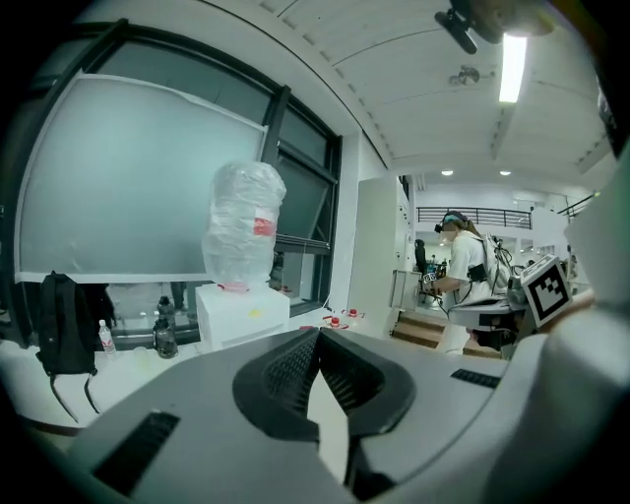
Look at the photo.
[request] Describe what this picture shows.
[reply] A wide, round-edged view past a dark gripper shows a bright white room with a plastic-wrapped water jug on a white dispenser, a black backpack by the windows, and a person in a white top wearing gear on their head.
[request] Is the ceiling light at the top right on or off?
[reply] The ceiling light is on.
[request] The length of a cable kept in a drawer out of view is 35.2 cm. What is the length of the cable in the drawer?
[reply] The cable is 35.2 cm long.
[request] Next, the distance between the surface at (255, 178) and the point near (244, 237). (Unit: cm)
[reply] 19.6
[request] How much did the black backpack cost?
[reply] The photo doesn't show the backpack's price, so I can't tell.
